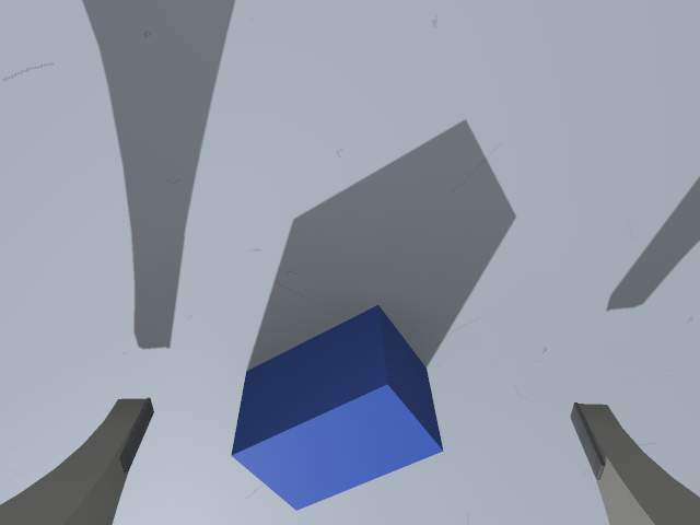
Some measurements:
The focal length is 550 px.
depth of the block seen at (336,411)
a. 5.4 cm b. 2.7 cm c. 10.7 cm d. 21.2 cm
c
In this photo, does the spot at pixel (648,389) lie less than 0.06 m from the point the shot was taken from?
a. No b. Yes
a
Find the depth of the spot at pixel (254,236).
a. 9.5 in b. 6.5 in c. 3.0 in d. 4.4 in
d
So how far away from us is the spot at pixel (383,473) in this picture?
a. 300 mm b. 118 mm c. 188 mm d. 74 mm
b
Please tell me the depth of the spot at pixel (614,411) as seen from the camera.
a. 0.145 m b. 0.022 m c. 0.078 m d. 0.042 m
a
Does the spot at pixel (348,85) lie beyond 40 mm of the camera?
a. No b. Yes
b
